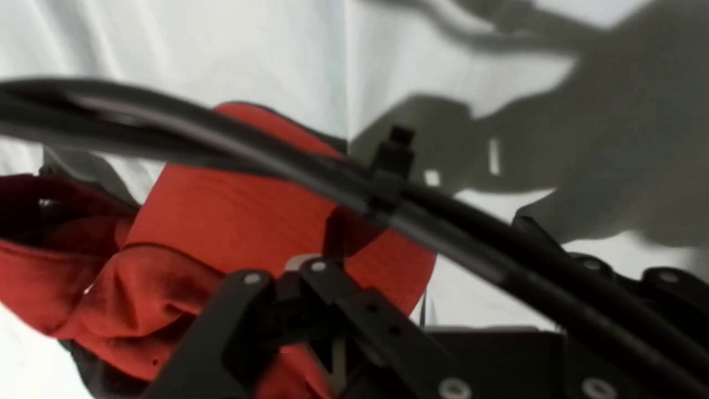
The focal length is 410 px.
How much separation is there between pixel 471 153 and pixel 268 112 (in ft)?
0.28

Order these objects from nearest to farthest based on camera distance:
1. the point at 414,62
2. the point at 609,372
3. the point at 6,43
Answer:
the point at 609,372 < the point at 414,62 < the point at 6,43

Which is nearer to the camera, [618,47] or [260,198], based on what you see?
[618,47]

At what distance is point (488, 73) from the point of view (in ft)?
0.46

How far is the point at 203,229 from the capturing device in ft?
0.53

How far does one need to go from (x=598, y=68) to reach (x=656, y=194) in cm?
5.2

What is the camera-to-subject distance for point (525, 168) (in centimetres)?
15.5

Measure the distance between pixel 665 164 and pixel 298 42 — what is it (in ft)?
0.45

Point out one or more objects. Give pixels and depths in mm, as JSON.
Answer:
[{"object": "red cap", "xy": [233, 222], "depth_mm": 163}]

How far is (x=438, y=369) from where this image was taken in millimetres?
74

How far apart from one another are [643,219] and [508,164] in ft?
0.17

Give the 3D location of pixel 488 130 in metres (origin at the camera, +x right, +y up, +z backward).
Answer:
(0.049, 0.026, -0.151)

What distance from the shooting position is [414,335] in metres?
0.09

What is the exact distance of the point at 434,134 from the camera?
159mm

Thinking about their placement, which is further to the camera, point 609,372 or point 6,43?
point 6,43

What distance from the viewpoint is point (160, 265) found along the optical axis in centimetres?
16.3

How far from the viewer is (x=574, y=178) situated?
0.496ft

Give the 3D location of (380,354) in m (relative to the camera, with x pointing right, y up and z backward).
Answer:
(0.005, -0.031, -0.081)
